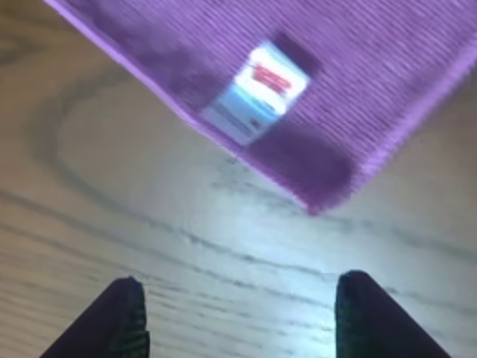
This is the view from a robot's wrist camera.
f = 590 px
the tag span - 3.5cm
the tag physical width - 2.1cm
